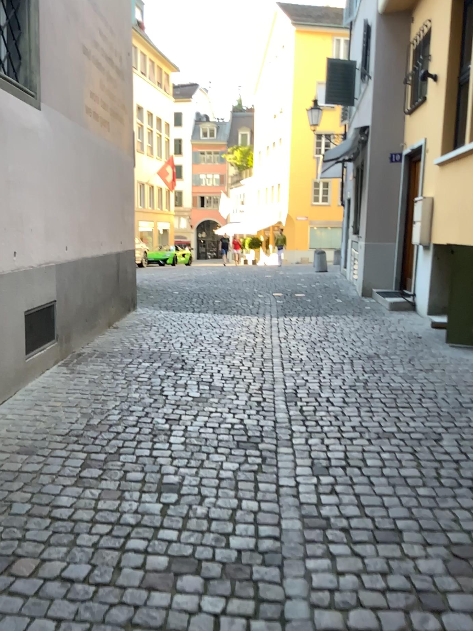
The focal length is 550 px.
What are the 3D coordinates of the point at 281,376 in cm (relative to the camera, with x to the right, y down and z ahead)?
(40, 53, 480)

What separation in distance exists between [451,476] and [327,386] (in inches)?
67.1

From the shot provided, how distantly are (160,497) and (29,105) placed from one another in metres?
2.91

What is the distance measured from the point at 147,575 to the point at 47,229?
10.2 feet

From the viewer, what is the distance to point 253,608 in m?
1.86

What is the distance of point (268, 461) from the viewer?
3064 millimetres

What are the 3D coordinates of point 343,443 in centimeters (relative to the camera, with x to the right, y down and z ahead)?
(65, 78, 333)

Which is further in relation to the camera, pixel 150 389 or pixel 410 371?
pixel 410 371

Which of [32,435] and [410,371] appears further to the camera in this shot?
[410,371]

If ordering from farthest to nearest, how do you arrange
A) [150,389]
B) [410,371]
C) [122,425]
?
[410,371] > [150,389] > [122,425]

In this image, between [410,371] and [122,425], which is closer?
[122,425]

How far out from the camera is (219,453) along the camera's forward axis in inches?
124

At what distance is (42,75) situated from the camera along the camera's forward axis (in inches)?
164

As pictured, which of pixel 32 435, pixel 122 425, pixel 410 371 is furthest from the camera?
pixel 410 371

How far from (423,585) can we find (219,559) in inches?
29.7

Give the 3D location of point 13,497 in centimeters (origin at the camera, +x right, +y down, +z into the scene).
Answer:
(-102, 83, 251)

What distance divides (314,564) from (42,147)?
3.54m

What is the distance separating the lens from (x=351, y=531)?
237 centimetres

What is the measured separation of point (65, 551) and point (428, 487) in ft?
5.70

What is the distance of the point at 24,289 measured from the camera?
3.99 meters

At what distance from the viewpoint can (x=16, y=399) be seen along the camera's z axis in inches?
153

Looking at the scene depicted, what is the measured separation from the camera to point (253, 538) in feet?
7.54

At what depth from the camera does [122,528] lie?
231 centimetres
